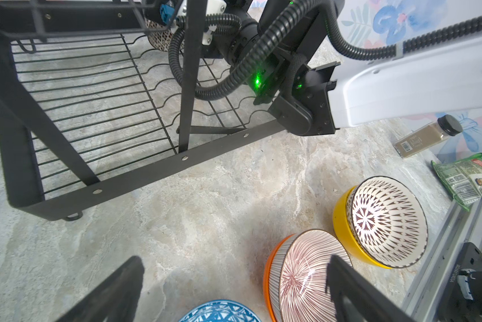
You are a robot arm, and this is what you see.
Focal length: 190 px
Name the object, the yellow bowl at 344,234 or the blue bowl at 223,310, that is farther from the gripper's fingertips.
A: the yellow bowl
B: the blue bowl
A
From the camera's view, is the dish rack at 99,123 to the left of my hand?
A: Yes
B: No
A
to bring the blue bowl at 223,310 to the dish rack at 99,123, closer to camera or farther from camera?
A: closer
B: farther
B
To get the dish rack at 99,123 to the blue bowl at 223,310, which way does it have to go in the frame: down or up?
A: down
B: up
A
